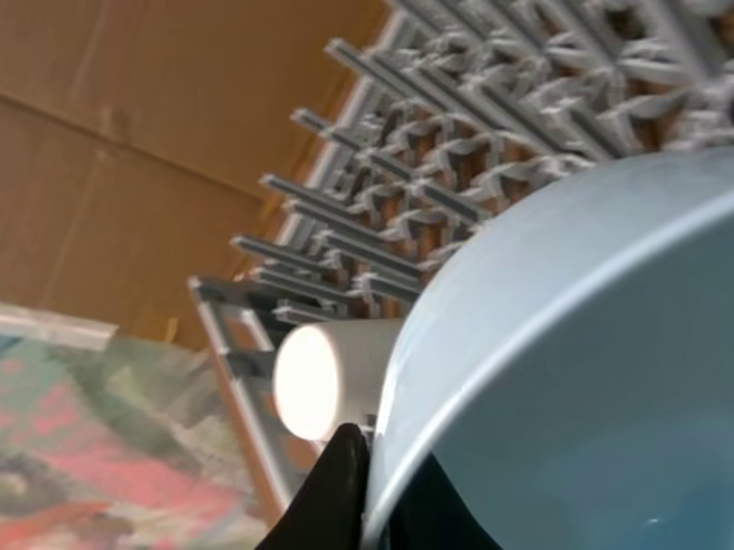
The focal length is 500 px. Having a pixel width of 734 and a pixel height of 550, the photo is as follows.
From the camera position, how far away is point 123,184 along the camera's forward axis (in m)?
0.503

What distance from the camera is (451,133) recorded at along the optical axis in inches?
13.78

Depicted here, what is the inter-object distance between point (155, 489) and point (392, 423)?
83.1 cm

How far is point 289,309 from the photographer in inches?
12.23

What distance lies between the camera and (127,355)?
0.621 meters

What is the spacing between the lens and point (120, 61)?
44.5 centimetres

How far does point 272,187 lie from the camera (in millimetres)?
383

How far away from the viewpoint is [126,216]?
1.713ft

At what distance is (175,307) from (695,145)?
1.804 feet

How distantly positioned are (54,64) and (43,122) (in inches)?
2.09

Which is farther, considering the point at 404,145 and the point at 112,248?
the point at 112,248

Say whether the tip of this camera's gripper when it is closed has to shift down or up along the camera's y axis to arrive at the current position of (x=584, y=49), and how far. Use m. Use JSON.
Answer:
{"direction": "up", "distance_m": 0.153}

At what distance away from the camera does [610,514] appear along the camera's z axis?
0.443ft

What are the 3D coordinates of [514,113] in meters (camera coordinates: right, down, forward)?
(0.074, -0.081, 0.250)

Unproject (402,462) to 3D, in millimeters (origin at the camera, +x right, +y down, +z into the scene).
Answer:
(5, 25, 65)

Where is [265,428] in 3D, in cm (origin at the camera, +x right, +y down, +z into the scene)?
(-5.8, 8.8, 28.5)

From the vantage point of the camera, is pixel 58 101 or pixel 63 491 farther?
pixel 63 491

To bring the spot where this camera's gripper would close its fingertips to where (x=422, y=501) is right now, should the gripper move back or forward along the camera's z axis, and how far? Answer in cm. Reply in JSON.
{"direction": "back", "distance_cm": 3.2}

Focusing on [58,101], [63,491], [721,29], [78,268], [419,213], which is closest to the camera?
[721,29]

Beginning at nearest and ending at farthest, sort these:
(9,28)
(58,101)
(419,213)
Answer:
1. (419,213)
2. (9,28)
3. (58,101)

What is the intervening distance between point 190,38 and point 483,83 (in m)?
0.341

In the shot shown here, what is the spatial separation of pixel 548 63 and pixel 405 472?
30.7 centimetres

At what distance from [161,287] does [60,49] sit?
264 millimetres

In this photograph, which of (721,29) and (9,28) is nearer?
(721,29)

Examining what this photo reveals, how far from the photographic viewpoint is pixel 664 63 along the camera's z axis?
25.0 cm

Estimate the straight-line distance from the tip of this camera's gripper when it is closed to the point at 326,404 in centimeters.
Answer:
14.5

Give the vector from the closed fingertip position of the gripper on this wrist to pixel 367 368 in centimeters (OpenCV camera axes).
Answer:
(0.1, 1.2, 14.6)
